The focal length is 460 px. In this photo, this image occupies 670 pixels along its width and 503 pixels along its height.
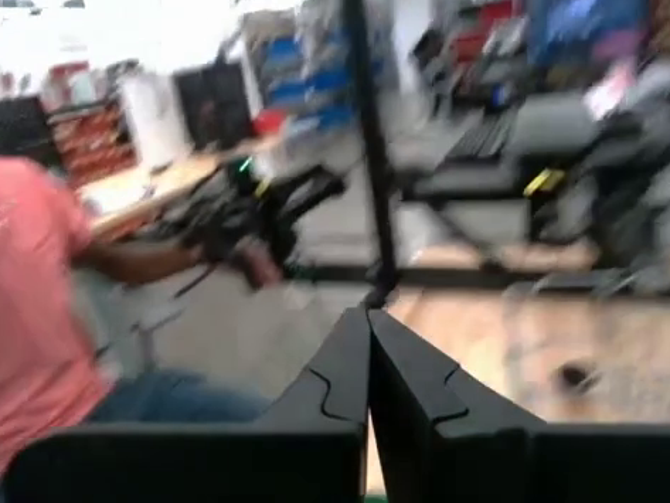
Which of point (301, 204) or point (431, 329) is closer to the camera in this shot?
point (431, 329)

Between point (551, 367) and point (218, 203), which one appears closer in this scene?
point (551, 367)

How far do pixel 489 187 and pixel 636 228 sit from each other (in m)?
0.56

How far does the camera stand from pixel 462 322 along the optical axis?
720 millimetres

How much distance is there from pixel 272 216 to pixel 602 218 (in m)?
0.68

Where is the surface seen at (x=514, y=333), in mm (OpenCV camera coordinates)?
(262, 120, 671)

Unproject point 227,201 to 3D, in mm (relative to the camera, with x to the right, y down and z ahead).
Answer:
(-220, -101, 930)

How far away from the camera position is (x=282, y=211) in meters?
1.07

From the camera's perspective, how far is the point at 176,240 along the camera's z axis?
85.4cm

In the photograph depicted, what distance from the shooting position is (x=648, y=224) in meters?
0.52

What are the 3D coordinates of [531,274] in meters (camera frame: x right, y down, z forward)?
(0.345, 0.040, 0.810)

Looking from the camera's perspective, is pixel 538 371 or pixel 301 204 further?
pixel 301 204

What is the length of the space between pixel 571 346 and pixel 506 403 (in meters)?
0.64

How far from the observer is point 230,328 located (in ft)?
7.30

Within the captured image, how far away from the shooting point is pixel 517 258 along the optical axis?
87.9cm

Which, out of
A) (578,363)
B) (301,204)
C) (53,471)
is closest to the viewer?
(53,471)

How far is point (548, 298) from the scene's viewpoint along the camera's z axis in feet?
2.44

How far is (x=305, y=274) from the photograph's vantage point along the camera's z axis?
3.493 ft

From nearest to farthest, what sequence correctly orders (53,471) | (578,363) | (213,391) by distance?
1. (53,471)
2. (578,363)
3. (213,391)

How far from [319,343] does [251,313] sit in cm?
49.4

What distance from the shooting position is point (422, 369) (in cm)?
7.4

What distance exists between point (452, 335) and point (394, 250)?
21.9cm

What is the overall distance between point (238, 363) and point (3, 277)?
141.2 cm
